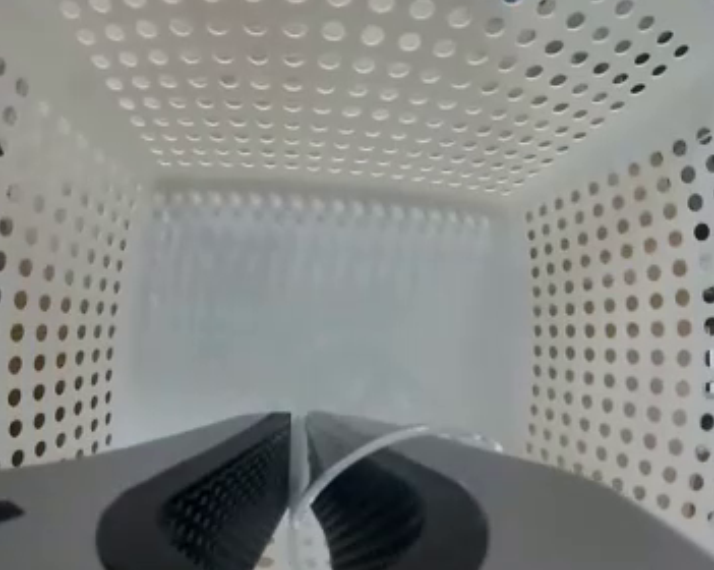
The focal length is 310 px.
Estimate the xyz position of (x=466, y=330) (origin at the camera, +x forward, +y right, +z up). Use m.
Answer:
(0.281, 0.100, -0.042)

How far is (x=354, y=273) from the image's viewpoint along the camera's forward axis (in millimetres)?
263

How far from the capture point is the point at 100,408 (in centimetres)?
18.1

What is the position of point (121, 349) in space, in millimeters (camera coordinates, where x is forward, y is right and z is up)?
(206, -191, -57)

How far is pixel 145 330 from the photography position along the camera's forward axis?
22.6cm

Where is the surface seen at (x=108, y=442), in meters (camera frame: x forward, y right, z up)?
(0.189, -0.197, -0.136)

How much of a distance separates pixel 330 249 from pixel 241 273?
79 millimetres

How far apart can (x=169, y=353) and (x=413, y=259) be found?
228 millimetres

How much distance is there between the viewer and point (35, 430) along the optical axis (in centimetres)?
11.6

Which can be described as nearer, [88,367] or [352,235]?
[88,367]

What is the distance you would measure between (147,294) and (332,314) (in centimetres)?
16.3

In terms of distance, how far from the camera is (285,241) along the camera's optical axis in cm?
25.2

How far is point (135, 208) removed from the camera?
0.678 feet

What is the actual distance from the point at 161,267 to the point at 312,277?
13.2cm

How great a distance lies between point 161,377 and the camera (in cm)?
22.8

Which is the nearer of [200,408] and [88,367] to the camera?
[88,367]

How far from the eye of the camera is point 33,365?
118 millimetres

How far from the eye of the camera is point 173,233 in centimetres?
23.3

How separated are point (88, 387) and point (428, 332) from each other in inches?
10.95

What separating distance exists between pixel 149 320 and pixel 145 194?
0.111 metres
